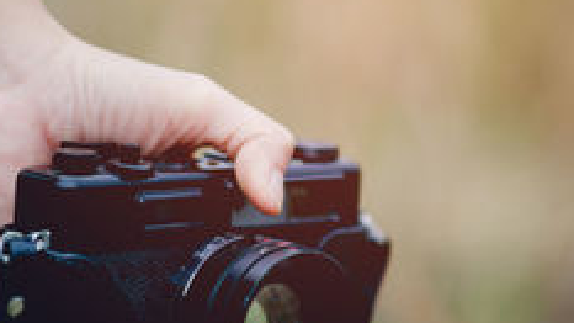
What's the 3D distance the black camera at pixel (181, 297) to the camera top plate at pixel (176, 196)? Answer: roughly 32 millimeters
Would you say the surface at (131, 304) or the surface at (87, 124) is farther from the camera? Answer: the surface at (87, 124)
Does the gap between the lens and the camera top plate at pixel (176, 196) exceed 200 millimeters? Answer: yes
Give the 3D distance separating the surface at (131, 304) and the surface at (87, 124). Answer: roughly 104 millimeters
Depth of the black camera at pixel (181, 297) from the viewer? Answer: roughly 387 millimeters
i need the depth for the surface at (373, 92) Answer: roughly 606 millimeters
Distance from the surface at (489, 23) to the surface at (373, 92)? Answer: roughly 69 millimeters
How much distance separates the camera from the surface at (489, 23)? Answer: roughly 622 millimeters
